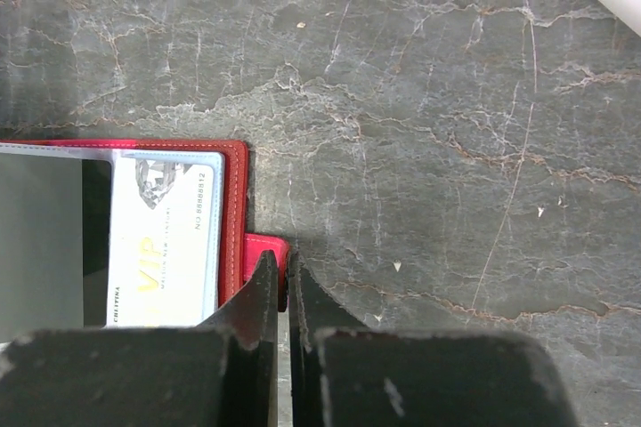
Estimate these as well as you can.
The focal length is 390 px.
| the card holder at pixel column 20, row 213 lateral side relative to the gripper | left |
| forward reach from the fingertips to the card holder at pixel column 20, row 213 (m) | 0.013 |
